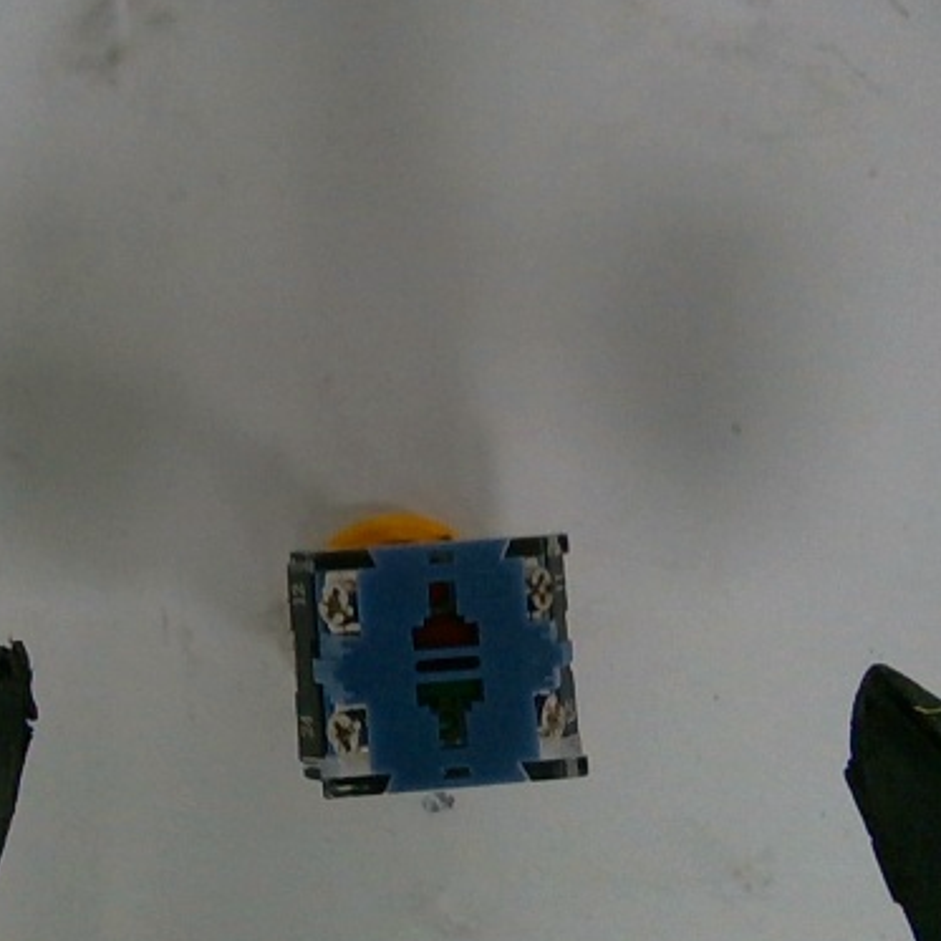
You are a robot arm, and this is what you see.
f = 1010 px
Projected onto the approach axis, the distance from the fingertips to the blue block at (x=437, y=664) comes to 0.7 in.
